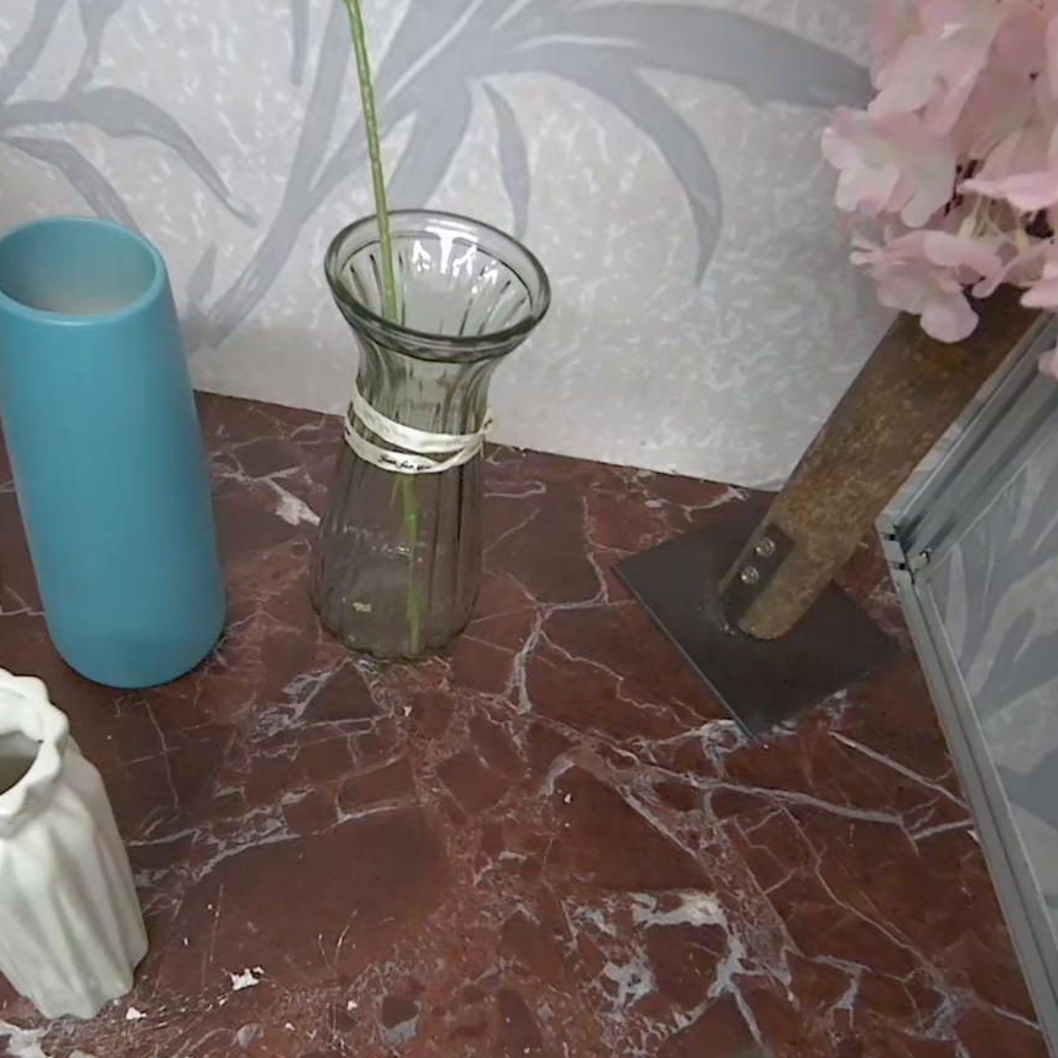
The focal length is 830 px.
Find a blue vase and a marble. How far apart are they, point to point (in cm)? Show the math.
Blue vase: pixel (96, 398), depth ≈ 33.2 cm
Marble: pixel (495, 893), depth ≈ 43.3 cm
Offset across the image ≈ 27.3 cm
Depth offset = 43.3 − 33.2 = 10.1 cm
Total distance = √(offset across the image² + depth offset²) = √(27.3² + 10.1²) = 29.1 cm
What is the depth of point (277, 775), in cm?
45.5
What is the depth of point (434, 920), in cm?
42.1
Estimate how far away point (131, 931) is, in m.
0.361
